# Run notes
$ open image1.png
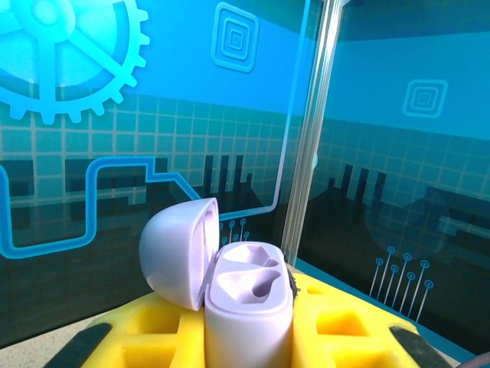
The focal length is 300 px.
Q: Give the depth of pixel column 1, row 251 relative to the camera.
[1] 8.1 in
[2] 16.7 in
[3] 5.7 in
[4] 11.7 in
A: 2
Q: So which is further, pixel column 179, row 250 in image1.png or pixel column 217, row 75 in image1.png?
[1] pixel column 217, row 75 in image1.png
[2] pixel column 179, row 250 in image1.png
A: 1
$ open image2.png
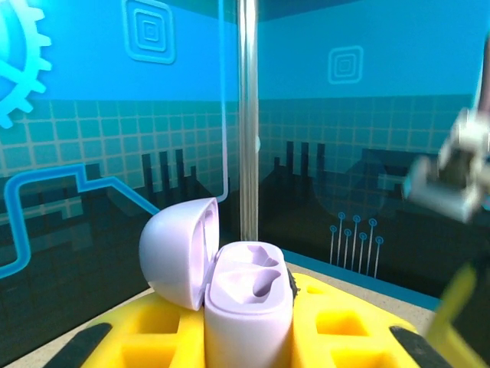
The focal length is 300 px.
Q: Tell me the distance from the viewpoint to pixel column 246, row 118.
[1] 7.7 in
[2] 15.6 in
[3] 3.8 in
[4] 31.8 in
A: 4
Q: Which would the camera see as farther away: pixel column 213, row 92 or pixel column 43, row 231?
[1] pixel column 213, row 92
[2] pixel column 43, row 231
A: 1
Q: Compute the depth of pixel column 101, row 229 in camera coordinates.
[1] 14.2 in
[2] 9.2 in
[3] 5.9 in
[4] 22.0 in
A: 4
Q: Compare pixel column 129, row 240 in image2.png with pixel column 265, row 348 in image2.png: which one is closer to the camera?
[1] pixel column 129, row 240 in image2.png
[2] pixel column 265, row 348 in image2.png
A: 2
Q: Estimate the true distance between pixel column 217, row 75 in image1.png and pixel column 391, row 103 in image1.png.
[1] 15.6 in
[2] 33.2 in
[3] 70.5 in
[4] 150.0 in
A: 1
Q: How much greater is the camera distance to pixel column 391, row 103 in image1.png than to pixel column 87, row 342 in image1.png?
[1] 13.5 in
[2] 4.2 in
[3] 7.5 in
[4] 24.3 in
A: 4
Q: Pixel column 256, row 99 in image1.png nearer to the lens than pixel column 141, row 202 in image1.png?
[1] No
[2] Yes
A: 1
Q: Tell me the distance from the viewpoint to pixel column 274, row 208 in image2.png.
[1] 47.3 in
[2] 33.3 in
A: 2
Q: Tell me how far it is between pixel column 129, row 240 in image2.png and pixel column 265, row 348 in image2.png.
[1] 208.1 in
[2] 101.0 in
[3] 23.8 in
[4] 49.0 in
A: 3
